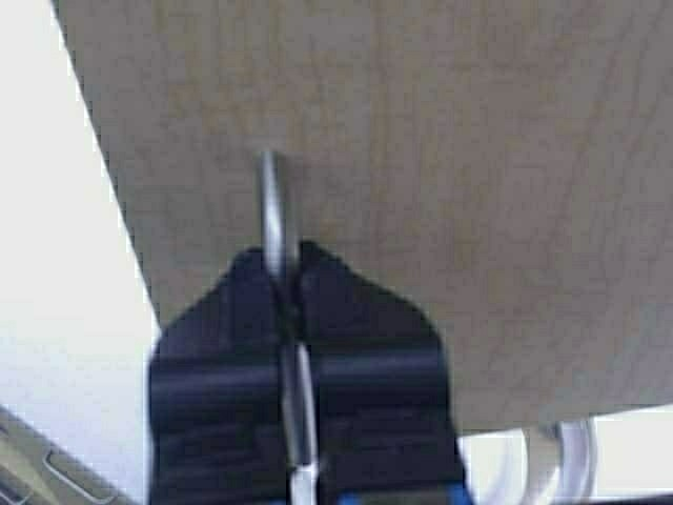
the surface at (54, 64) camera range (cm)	102
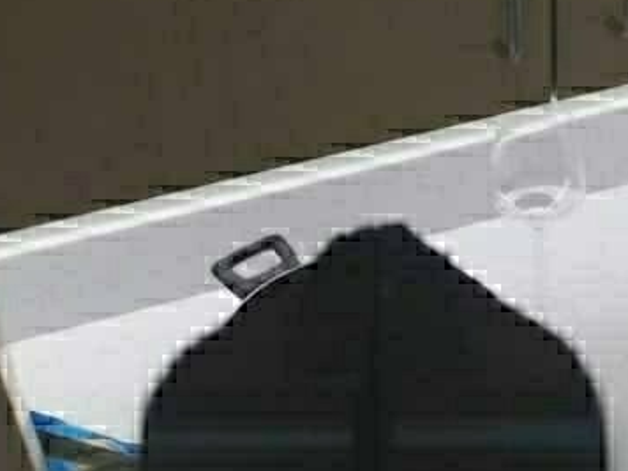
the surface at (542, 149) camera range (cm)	91
